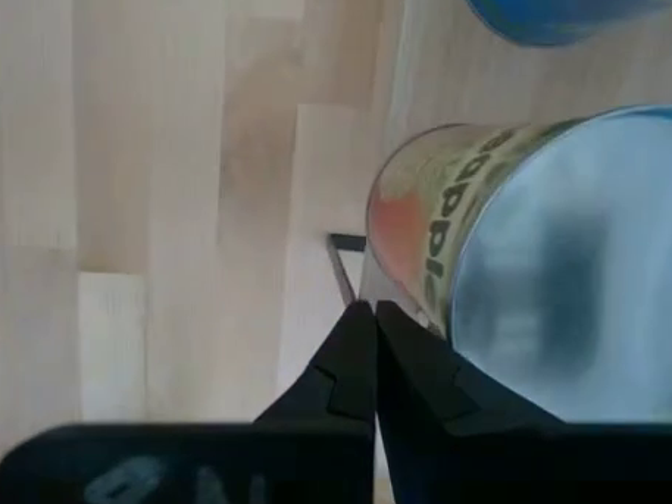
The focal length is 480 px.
Looking at this photo, what's the depth of the surface at (88, 272), in centimetres? Format: JSON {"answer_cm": 31.9}
closer one? the surface at (540, 109) / the surface at (30, 85)
Format: JSON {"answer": "surface at (540, 109)"}
In three-dimensional space, how far apart are the surface at (416, 115) and the surface at (540, 109), in centimetres? Format: JSON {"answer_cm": 4.5}
Is it the surface at (416, 115) or the surface at (22, 112) that's farther from the camera? Format: JSON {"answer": "surface at (22, 112)"}
Work out how far the surface at (206, 165) is from the camera's viewpoint. (in centimetres) Format: JSON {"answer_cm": 31.0}
